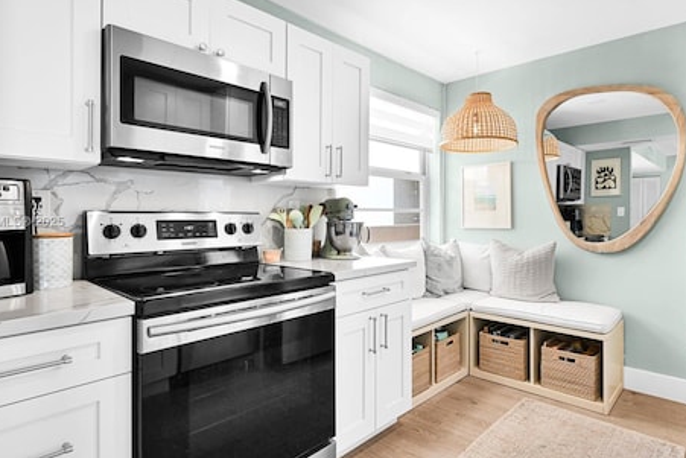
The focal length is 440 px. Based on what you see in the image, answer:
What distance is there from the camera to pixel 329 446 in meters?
1.93

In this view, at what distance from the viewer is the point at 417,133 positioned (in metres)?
3.84

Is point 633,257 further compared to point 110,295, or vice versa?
point 633,257

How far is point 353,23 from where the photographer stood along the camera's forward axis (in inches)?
113

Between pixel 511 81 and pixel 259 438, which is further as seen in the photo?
pixel 511 81

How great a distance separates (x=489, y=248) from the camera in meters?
3.63

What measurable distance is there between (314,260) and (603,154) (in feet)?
7.68

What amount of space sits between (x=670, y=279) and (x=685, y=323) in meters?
0.29

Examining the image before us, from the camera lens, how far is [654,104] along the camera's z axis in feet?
9.59

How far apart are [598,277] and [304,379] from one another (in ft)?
8.08

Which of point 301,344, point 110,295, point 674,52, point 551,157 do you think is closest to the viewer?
point 110,295

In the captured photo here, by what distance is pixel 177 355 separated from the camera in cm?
141

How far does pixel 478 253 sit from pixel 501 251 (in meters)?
0.27

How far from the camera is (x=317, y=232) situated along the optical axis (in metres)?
2.72

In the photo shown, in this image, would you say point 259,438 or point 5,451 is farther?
point 259,438

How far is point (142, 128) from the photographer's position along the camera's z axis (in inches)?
65.4

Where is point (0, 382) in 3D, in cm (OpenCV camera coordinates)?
(-84, 38, 112)

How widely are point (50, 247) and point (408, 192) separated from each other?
284cm

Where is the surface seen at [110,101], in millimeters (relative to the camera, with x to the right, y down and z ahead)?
(-828, -456, 1591)

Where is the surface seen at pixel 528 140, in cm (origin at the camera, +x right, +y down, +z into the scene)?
(151, -72, 353)

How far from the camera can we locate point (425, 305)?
313cm

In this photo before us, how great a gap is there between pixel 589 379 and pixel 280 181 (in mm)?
2270

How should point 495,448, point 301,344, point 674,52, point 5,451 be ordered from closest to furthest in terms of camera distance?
point 5,451 → point 301,344 → point 495,448 → point 674,52
